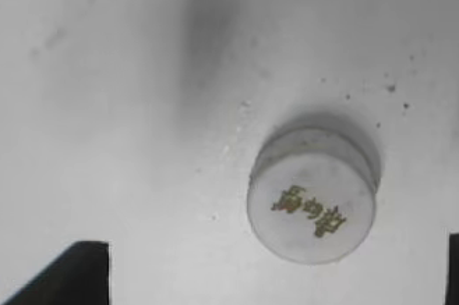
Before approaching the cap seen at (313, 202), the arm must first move 0.008 m to the right and 0.001 m up.
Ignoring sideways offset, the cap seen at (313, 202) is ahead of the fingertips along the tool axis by 0.029 m.
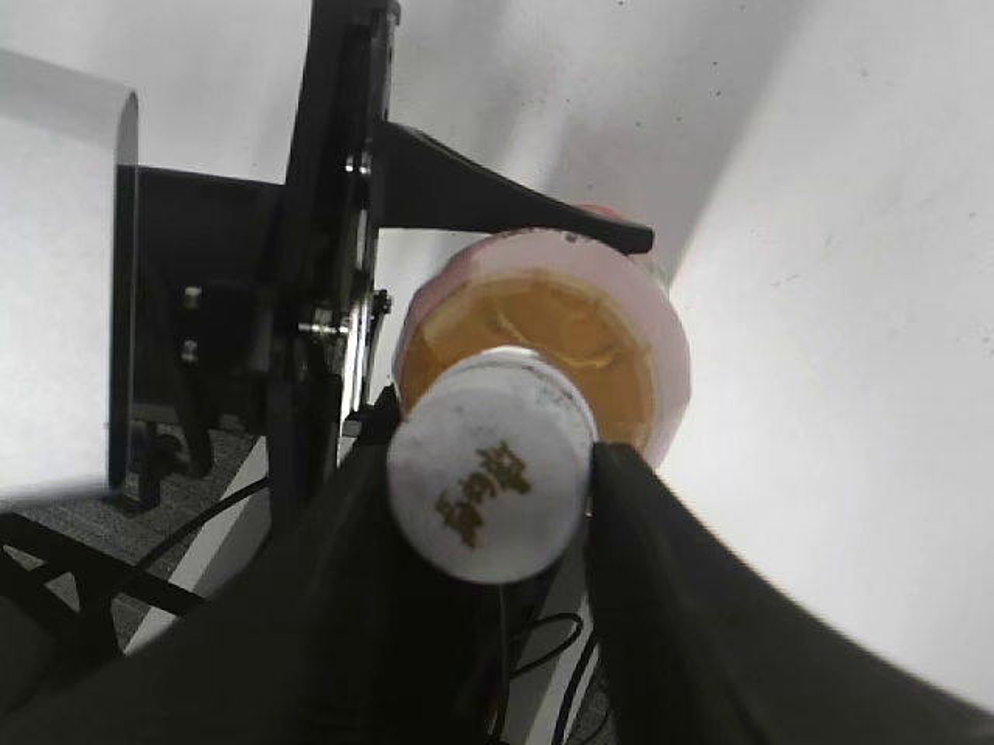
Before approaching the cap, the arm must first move 0.000 m to the left and 0.013 m up.
